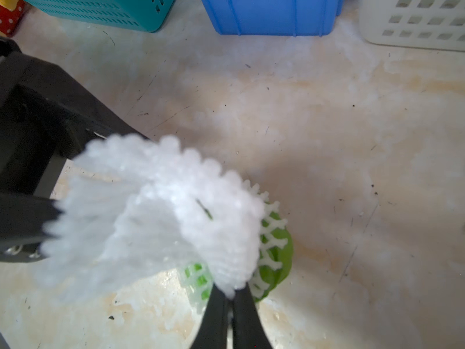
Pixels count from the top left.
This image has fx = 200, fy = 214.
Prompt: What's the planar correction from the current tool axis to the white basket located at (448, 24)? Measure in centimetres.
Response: 14.3 centimetres to the right; 11.1 centimetres up.

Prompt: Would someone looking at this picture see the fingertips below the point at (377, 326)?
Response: No.

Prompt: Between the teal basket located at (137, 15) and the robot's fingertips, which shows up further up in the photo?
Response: The teal basket located at (137, 15).

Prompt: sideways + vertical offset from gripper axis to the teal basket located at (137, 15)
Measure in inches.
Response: 4.1 inches to the left; 5.4 inches up.

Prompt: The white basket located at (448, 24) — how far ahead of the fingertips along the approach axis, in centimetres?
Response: About 9.0 centimetres.

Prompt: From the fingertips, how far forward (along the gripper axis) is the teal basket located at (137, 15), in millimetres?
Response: About 214 millimetres.

